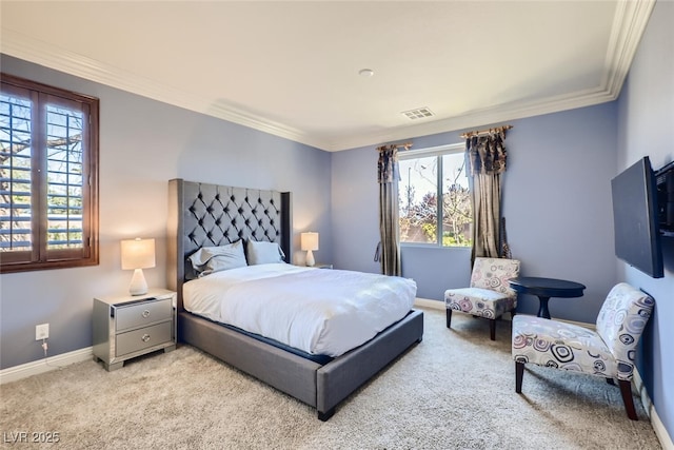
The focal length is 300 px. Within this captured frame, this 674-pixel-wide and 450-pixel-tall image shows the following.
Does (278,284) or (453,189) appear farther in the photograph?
(453,189)

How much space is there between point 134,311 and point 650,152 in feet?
14.2

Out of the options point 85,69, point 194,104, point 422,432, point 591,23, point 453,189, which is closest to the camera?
point 422,432

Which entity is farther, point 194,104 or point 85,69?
point 194,104

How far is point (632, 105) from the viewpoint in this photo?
267cm

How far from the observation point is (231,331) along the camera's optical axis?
267cm

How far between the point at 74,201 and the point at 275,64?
2245mm

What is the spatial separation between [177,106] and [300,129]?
5.98 ft

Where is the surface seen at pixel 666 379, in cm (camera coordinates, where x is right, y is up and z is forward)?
(190, -89, 174)

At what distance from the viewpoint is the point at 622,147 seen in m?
3.08

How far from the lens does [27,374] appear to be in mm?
2506

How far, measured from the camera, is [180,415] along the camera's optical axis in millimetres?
2021

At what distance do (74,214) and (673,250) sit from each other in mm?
4436

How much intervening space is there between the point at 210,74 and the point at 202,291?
219cm

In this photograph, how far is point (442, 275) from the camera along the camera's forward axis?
453 centimetres

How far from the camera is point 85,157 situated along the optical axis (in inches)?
111

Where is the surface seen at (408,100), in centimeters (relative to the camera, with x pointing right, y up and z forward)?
(87, 153, 370)

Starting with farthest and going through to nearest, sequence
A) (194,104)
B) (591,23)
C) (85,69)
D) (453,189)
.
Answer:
(453,189) > (194,104) > (85,69) > (591,23)

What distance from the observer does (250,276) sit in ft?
10.3

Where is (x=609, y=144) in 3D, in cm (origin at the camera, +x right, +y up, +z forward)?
(306, 90, 339)

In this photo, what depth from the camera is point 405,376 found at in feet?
8.34

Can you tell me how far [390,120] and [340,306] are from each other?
314 cm
